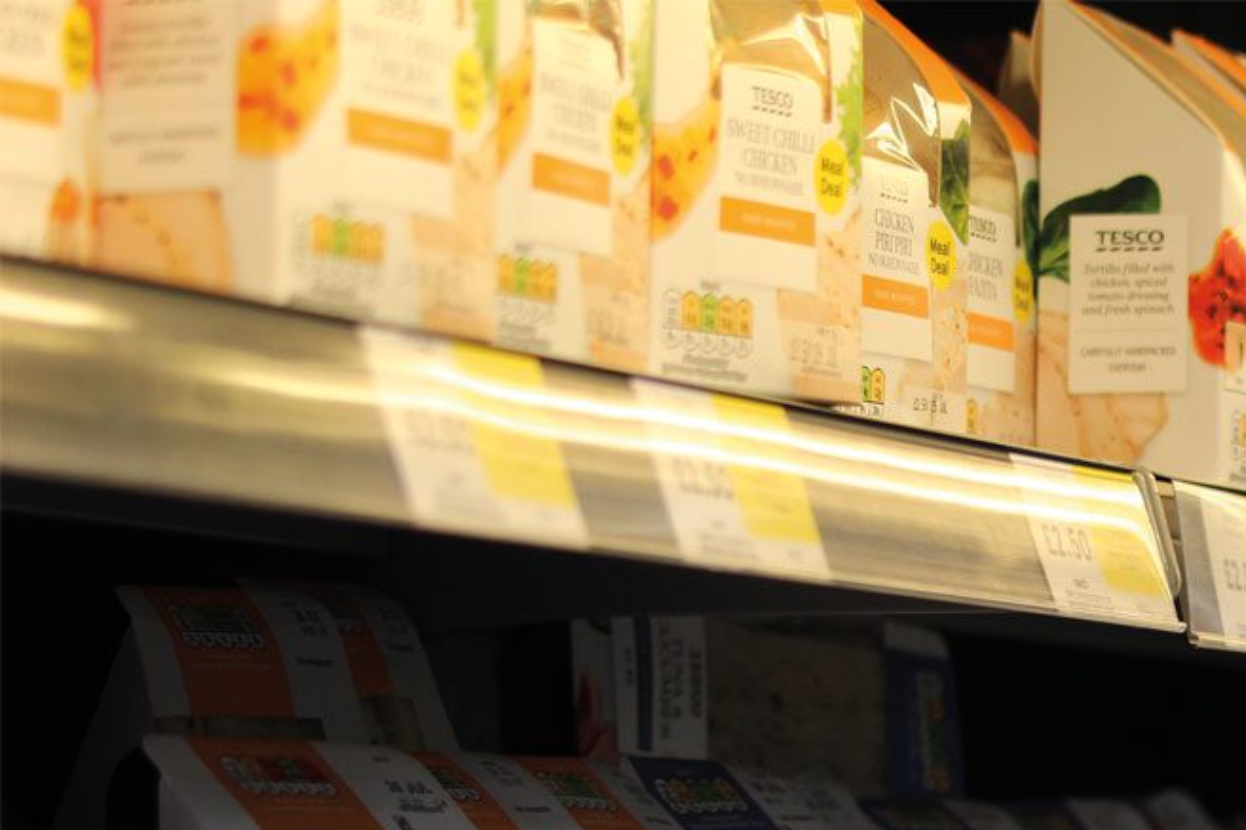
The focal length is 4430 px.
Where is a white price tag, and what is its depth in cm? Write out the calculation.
Pixel: (475, 437)
Endpoints: (377, 329), (570, 547)
Size in pixels = sqrt((570 - 377)**2 + (547 - 329)**2) = 291 px
True size ~ 6.7 cm
Distance from the camera = focal length * true size / size in pixels = 4430 * 6.7 / 291 = 102.0 cm
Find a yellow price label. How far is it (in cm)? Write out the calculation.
Pixel: (513, 430)
Endpoints: (479, 344), (549, 509)
Size in pixels = sqrt((549 - 479)**2 + (509 - 344)**2) = 179 px
True size ~ 4.1 cm
Distance from the camera = focal length * true size / size in pixels = 4430 * 4.1 / 179 = 101.5 cm
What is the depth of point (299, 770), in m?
1.14
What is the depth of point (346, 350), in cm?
99.9
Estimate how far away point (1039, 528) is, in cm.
117.5
